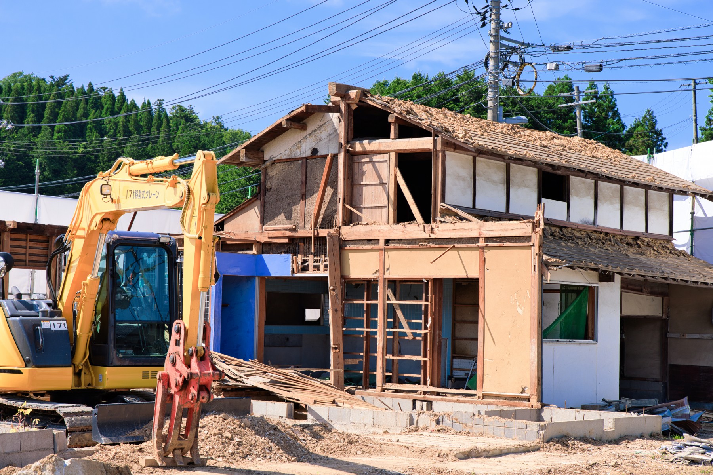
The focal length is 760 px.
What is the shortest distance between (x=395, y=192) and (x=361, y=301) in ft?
9.00

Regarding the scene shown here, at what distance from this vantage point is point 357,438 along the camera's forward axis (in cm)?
1213

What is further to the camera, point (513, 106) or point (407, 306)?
point (513, 106)

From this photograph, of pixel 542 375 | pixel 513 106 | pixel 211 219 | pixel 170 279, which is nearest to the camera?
pixel 211 219

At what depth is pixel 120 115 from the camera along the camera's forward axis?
7156 centimetres

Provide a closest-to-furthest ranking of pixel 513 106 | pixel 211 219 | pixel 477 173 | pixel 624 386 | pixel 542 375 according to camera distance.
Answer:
pixel 211 219
pixel 542 375
pixel 477 173
pixel 624 386
pixel 513 106

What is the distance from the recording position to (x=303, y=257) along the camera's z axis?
63.7 feet

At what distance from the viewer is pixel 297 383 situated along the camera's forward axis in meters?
16.7

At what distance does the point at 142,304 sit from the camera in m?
11.6

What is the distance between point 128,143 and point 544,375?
62497mm

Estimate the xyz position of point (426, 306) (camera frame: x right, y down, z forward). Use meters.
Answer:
(1.59, 1.58, 17.33)

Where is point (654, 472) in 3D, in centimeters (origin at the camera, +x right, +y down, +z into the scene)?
(438, 346, 1117)

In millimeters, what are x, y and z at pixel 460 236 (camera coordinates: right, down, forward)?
(2273, -22, 16703)

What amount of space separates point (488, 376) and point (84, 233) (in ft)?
28.7

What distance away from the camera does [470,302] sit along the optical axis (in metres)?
19.0

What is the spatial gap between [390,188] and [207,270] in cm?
947

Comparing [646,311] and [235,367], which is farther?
[646,311]

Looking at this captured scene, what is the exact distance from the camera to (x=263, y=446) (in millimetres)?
10750

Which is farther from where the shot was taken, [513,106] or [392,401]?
[513,106]

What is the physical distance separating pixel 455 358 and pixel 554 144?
7.58 m

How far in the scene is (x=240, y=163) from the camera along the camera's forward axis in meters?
21.8

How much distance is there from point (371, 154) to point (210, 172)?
370 inches

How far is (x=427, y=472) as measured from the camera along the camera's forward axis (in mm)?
10000
